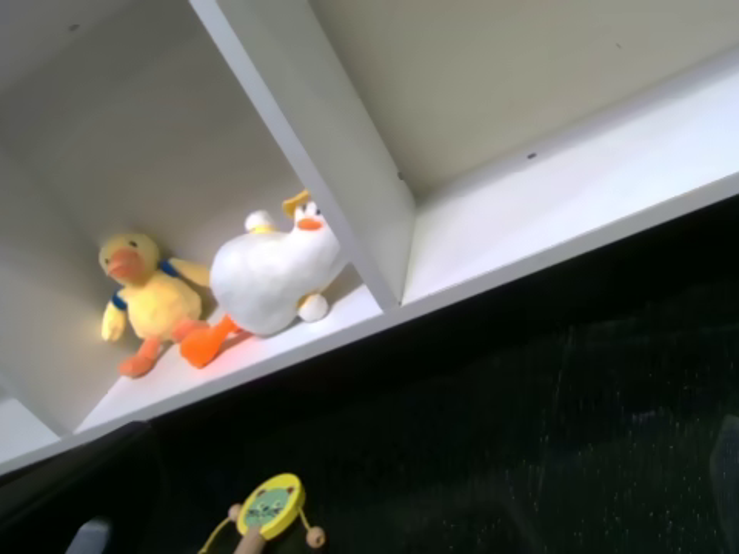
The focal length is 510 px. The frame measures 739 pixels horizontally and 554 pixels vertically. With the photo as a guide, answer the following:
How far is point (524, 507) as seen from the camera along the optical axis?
263 millimetres

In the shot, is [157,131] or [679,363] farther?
[157,131]

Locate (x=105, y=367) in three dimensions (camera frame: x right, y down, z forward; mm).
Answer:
(-251, 86, 495)

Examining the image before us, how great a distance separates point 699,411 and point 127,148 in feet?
1.622

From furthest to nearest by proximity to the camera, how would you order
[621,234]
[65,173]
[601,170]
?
[65,173] → [601,170] → [621,234]

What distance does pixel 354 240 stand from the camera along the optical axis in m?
0.307

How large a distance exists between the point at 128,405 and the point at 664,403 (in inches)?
15.62

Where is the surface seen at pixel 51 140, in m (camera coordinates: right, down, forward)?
(-0.293, -0.126, 0.483)

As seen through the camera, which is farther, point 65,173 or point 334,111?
point 65,173

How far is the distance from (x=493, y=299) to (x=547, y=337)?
0.084m

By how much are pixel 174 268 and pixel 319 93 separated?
0.258 metres

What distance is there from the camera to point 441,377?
1.274ft

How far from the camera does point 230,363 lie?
38.7 centimetres

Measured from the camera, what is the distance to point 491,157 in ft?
1.544

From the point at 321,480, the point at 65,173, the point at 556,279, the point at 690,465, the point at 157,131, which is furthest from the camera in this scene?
the point at 65,173

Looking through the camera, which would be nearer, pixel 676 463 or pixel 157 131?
pixel 676 463

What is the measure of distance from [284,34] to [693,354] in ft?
1.053

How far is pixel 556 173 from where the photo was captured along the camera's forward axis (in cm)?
37.2

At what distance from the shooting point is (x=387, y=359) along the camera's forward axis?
17.73 inches

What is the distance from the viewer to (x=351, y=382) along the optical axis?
45.0 centimetres

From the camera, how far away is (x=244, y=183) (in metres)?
0.481

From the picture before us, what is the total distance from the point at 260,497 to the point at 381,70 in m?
0.360

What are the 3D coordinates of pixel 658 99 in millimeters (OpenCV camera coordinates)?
(232, -143, 390)
